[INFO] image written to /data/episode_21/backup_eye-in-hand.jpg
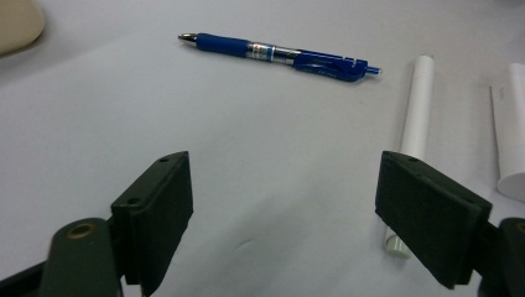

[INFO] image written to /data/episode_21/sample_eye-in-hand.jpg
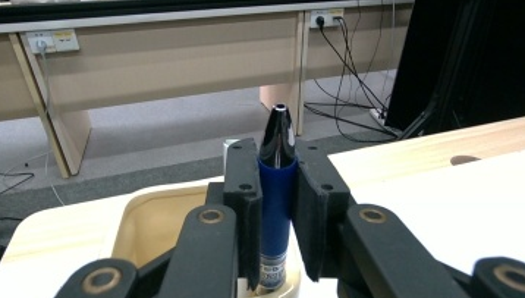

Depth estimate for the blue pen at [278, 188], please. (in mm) Around 95 millimetres
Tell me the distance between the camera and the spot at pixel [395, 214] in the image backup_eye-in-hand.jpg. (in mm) Around 88 millimetres
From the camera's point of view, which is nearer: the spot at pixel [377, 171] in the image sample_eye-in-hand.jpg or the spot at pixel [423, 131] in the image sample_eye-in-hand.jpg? The spot at pixel [377, 171] in the image sample_eye-in-hand.jpg
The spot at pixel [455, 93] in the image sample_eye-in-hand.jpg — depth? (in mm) Around 1288 millimetres
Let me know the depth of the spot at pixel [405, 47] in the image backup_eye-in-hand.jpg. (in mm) Around 219 millimetres
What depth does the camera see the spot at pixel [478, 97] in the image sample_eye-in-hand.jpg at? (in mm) Around 1260 millimetres
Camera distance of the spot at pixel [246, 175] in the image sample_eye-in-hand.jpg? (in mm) Around 86 millimetres
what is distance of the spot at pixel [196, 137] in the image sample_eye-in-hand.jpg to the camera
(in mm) Around 1873 millimetres
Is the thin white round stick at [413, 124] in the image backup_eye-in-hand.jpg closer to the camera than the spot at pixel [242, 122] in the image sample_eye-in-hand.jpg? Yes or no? Yes
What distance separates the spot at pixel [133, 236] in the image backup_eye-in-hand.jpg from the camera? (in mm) Around 63 millimetres
